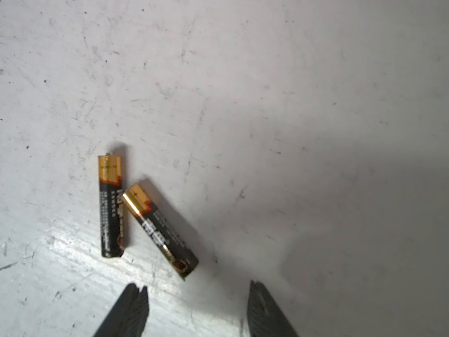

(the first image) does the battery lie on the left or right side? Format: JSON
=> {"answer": "left"}
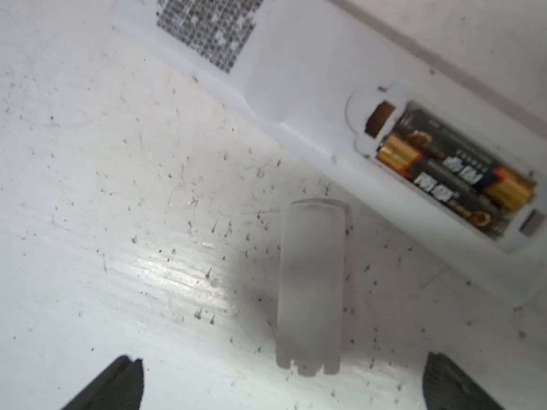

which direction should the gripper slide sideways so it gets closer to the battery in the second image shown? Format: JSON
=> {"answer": "right"}
